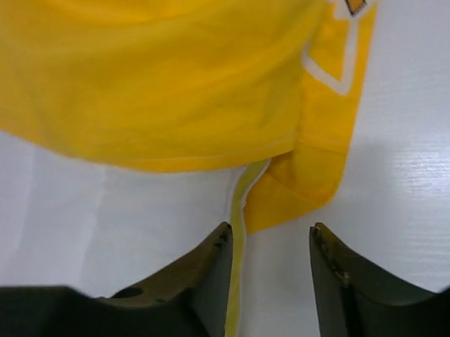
finger-to-yellow pillowcase at 147,70 gap:
137 mm.
